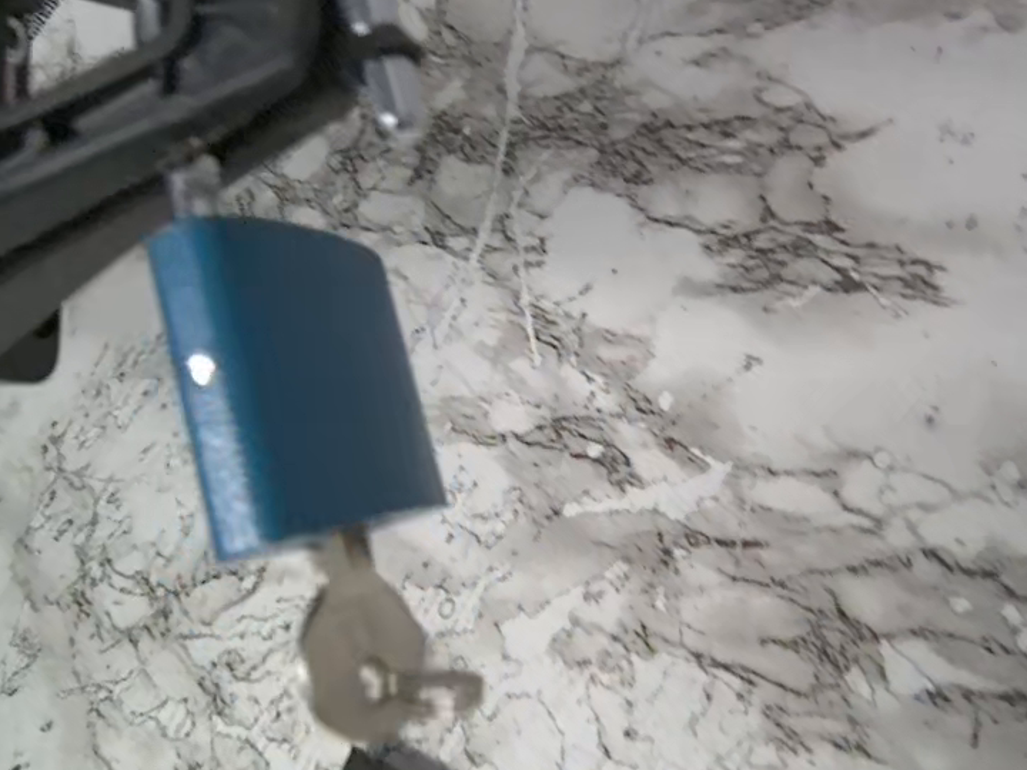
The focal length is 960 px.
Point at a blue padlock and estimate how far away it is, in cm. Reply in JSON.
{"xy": [287, 340], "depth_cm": 10.5}
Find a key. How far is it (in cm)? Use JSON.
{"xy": [363, 636], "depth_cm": 10.6}
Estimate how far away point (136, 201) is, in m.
0.115
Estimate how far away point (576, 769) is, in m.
0.231
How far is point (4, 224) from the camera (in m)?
0.106
